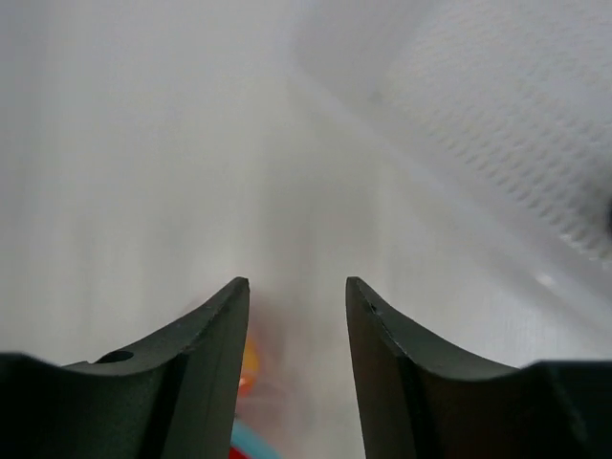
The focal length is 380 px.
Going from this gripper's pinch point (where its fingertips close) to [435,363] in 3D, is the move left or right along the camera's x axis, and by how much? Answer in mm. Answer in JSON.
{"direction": "right", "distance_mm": 28}

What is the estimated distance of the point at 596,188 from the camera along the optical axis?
0.882ft

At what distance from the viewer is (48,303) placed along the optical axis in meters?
0.433

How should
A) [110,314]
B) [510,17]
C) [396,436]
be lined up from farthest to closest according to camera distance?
1. [110,314]
2. [510,17]
3. [396,436]

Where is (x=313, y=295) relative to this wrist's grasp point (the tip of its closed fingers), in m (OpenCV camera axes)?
(0.010, 0.036, 0.185)

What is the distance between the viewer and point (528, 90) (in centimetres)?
28.6

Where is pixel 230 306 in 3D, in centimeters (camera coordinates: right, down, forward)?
(-2.2, 2.2, 11.1)

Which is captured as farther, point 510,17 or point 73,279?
point 73,279

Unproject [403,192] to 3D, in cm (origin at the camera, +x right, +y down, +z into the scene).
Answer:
(8.2, -3.4, 31.5)

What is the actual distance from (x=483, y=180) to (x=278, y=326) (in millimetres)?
214

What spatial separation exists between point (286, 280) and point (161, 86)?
0.252 m

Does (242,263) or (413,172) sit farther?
(242,263)

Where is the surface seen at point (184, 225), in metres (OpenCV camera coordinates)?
(-0.124, -0.008, 0.381)

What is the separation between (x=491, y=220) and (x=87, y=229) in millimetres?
414

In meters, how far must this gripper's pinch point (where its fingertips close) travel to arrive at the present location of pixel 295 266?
0.192

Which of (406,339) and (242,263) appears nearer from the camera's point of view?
(406,339)

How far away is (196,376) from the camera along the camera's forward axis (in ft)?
0.247

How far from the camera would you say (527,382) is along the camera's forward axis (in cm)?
3.7

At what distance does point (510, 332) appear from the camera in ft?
0.928

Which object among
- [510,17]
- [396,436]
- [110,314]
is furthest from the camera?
[110,314]

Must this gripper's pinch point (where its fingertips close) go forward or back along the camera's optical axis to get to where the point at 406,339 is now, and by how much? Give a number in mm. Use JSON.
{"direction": "back", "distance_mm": 64}

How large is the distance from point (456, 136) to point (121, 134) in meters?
0.348

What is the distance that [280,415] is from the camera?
13.23 inches

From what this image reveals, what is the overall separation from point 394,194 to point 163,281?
0.808 ft

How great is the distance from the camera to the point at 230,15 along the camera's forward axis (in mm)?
381

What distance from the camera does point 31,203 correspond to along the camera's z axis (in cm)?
45.3

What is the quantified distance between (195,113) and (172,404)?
14.57 inches
